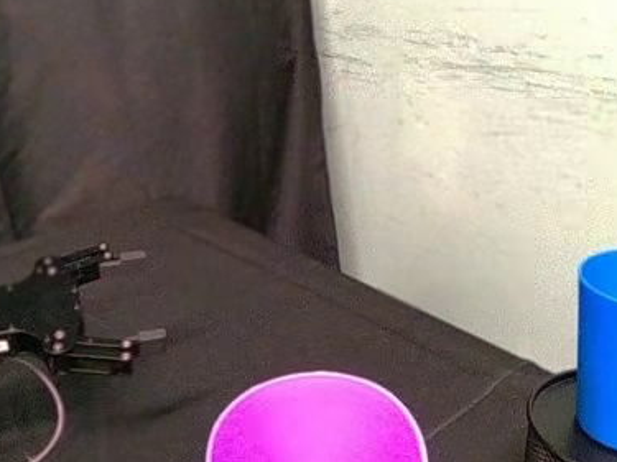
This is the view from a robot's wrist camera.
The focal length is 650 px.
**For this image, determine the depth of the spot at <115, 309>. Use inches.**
25 inches

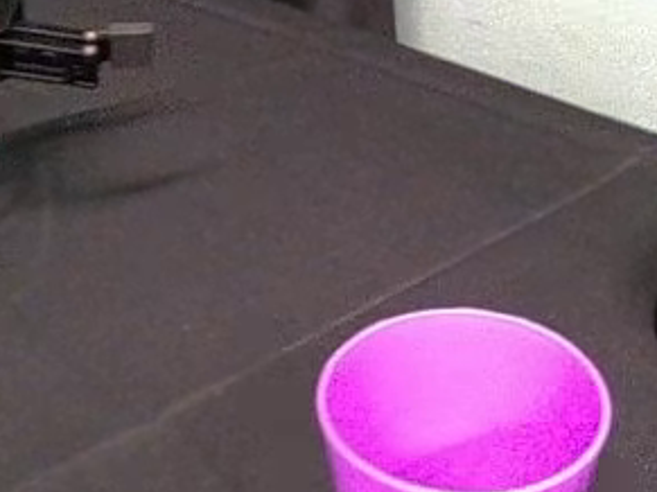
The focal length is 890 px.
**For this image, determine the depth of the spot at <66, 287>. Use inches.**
15 inches

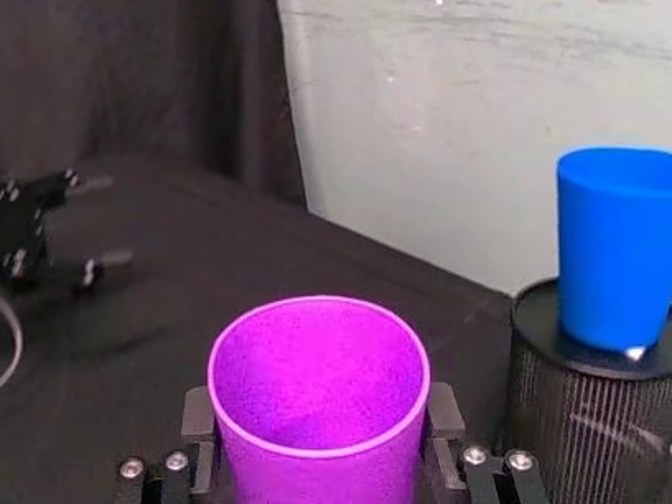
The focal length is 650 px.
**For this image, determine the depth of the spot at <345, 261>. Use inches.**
23 inches

